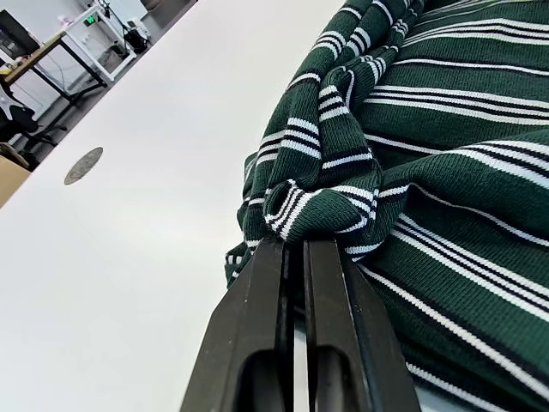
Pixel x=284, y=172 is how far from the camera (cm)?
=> Estimated at 10 cm.
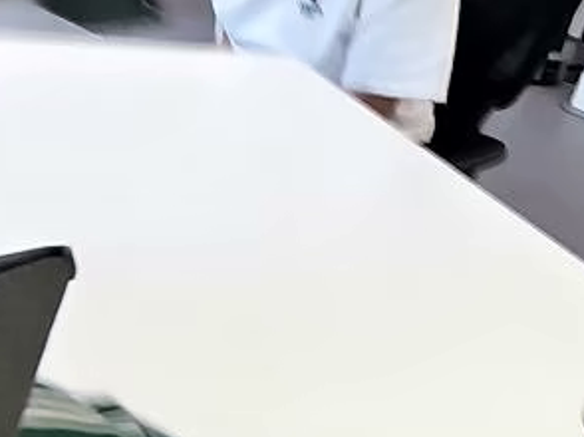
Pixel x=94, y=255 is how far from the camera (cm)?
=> Estimated at 40 cm.
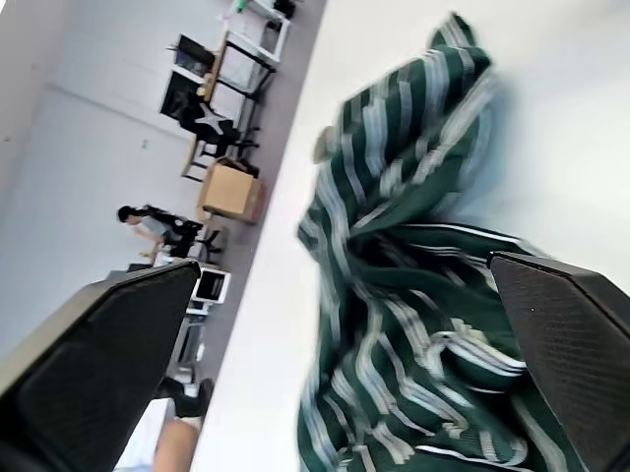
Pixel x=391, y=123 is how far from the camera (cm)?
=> Estimated at 18 cm.
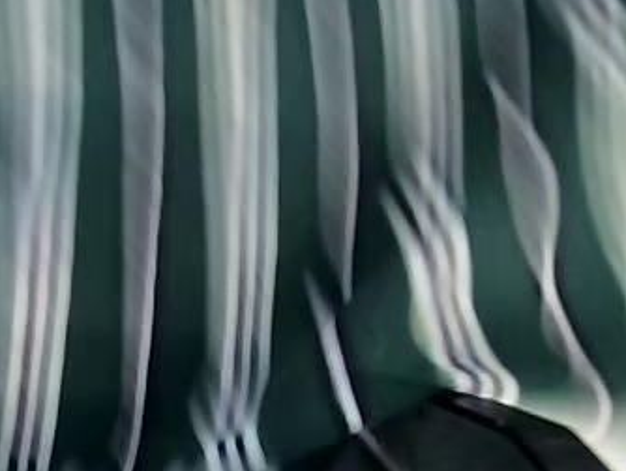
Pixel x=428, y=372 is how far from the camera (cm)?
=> Estimated at 9 cm.
